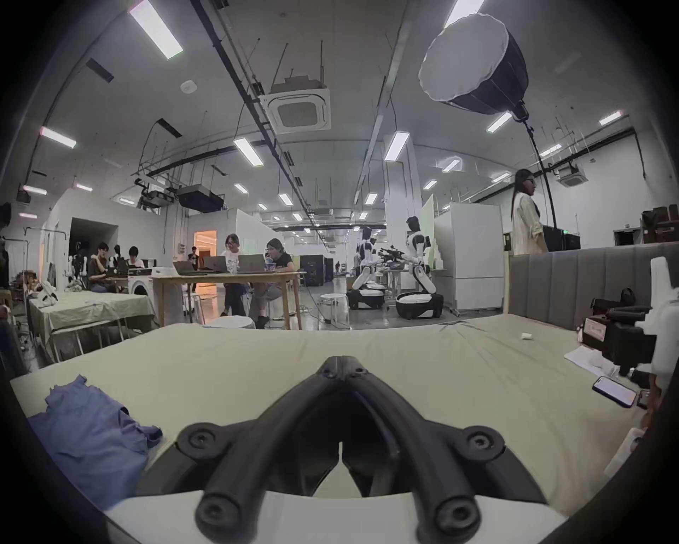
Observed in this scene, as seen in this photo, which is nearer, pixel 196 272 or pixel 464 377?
pixel 464 377

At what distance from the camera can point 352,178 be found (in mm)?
8210

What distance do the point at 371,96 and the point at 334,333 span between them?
215.93 inches

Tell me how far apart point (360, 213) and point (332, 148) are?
338.0cm

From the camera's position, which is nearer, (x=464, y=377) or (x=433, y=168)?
(x=464, y=377)

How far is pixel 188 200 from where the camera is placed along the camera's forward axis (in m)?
5.136

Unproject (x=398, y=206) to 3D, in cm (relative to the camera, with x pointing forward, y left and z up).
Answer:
(577.0, -178.1, 201.2)

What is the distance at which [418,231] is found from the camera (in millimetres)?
2902

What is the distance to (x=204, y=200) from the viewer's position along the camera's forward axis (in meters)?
5.479

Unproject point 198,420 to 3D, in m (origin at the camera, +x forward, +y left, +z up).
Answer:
(0.262, 0.282, -0.293)

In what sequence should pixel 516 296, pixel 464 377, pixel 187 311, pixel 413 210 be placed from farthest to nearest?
pixel 413 210 > pixel 187 311 > pixel 516 296 > pixel 464 377

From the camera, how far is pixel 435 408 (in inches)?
12.86

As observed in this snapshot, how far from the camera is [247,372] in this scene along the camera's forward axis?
0.498 meters

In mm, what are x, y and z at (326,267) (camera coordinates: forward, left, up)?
(8515, 597, 202)

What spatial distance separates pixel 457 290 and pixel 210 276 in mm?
3253

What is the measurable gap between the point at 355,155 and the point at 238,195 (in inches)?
211.18

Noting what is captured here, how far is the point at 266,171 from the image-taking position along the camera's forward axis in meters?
7.093

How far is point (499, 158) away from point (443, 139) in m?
2.810

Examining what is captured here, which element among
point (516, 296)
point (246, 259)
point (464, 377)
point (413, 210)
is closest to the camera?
point (464, 377)

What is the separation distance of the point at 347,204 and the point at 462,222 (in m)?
6.970

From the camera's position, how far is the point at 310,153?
6.444 meters

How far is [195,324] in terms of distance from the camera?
36.29 inches

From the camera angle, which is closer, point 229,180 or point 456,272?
point 456,272
